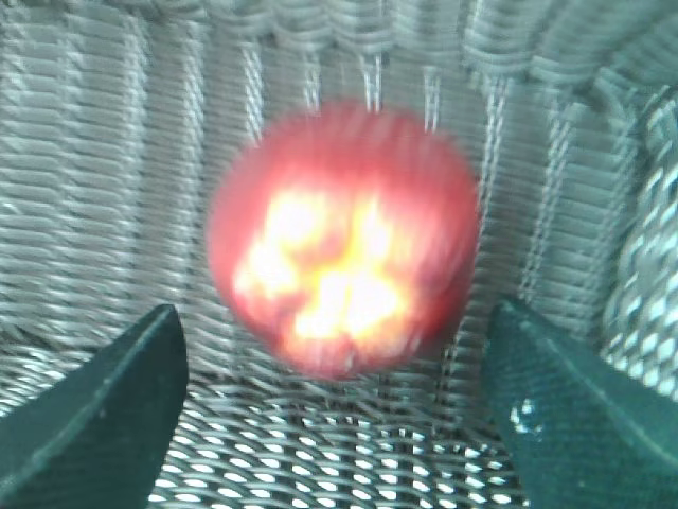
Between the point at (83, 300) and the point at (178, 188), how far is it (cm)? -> 5.5 centimeters
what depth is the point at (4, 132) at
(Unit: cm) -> 18.0 centimeters
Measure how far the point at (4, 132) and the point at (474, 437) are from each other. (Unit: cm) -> 19.2 centimeters
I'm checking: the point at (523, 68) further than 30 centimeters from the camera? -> no
